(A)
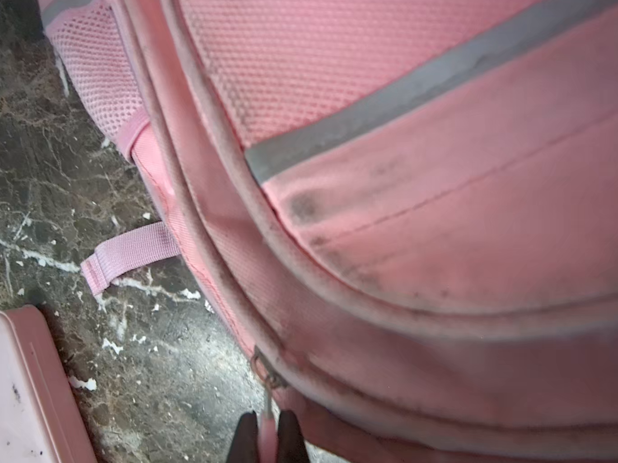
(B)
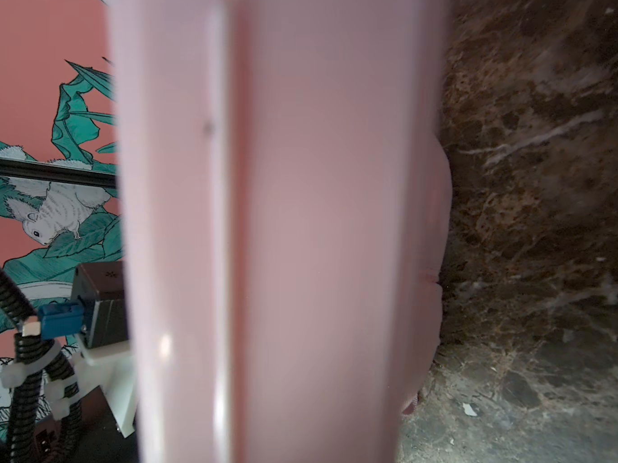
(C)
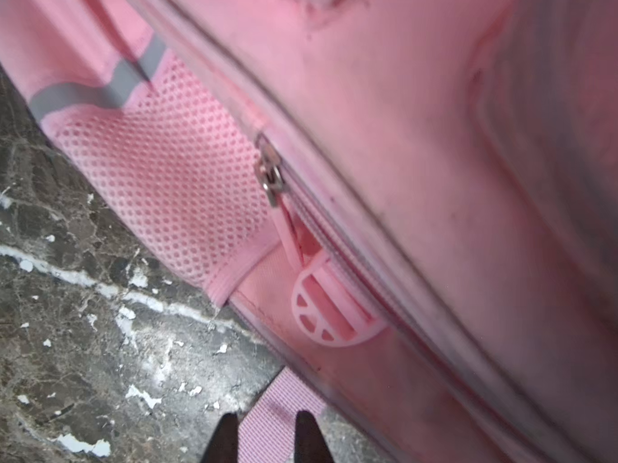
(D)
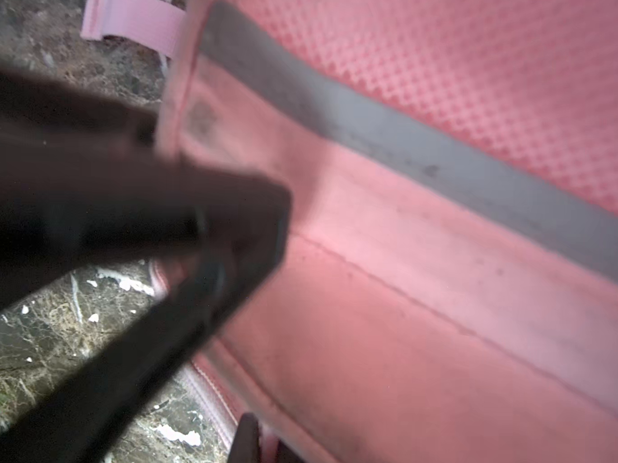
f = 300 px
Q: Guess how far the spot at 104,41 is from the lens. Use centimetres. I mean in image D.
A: It's about 18.6 centimetres away.
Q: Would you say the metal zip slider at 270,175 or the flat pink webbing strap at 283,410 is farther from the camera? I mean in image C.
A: The flat pink webbing strap is the farther one.
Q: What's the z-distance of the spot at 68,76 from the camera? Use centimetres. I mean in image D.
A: Approximately 19.1 centimetres.
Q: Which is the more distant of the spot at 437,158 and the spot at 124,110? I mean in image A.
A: My answer is the spot at 124,110.
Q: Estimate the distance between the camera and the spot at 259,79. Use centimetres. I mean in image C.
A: Close to 8.1 centimetres.
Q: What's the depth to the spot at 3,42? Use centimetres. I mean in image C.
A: Its depth is about 10.0 centimetres.
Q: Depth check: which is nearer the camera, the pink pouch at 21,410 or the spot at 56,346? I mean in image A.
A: Looks like the pink pouch at 21,410.
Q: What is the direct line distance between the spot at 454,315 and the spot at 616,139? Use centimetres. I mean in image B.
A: About 10.8 centimetres.
